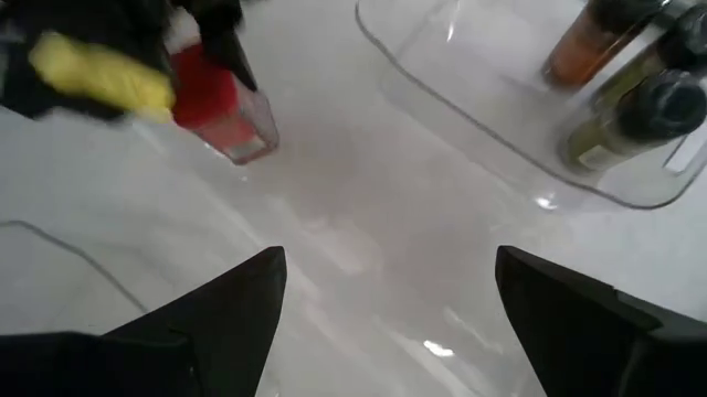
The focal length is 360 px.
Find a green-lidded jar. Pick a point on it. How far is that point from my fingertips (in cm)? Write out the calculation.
Where the fingertips would meet: pixel (395, 262), depth ≈ 10.9 cm
Green-lidded jar: pixel (658, 111), depth ≈ 22.5 cm
Ahead = object depth - fingertip depth = 22.5 - 10.9 = 11.6 cm
Right of the fingertips ≈ 17.8 cm
Down from the fingertips ≈ -7.5 cm
Straight-line distance = √(ahead² + right² + down²) = √(11.6² + 17.8² + (-7.5)²) = 22.5 cm
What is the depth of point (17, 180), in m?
0.39
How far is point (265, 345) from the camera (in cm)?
9.1
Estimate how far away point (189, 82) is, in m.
0.25
